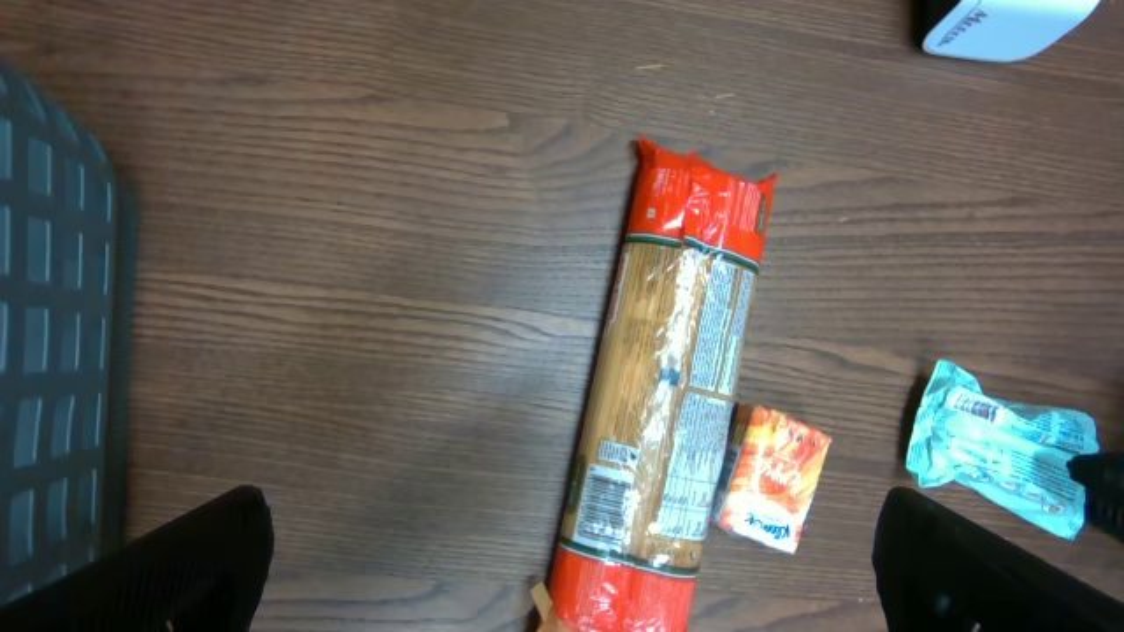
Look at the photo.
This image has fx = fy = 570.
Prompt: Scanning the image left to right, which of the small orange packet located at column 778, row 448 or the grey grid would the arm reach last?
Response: the small orange packet

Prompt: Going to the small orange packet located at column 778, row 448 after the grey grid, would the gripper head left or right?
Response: right

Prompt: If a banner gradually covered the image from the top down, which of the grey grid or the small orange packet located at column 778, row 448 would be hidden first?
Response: the grey grid

